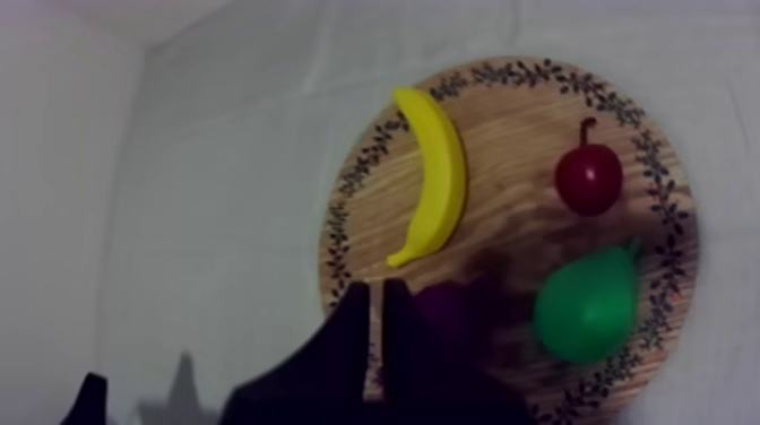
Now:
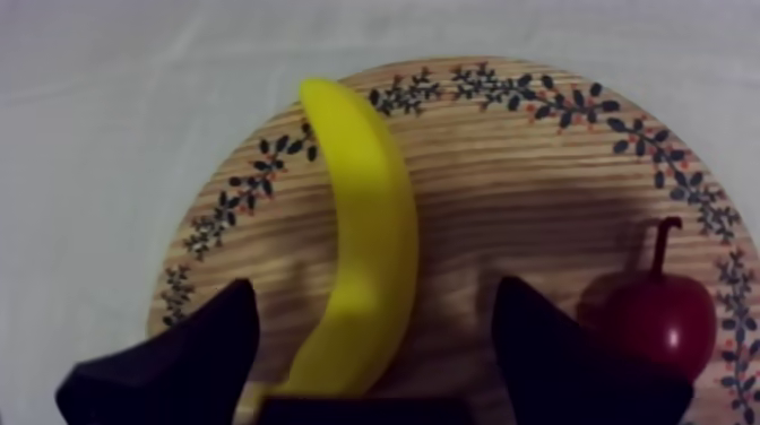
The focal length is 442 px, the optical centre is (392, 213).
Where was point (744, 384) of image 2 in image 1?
[669, 208]
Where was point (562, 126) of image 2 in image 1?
[531, 86]
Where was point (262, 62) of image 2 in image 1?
[368, 85]
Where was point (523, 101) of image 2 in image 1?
[508, 77]
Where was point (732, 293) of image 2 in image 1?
[646, 155]
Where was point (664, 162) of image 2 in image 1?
[590, 91]
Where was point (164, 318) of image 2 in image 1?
[331, 235]
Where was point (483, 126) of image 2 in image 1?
[491, 95]
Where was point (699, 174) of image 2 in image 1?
[613, 93]
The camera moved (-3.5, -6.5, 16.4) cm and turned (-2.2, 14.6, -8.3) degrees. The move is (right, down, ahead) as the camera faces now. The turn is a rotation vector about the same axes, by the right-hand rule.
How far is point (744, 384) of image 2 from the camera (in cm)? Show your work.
Match in image 1: (669, 208)
Lens distortion: too large to triangulate
Depth ≈ 13.5 cm
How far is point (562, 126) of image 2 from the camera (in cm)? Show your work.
Match in image 1: (531, 86)
Lens distortion: too large to triangulate
Depth ≈ 17.9 cm
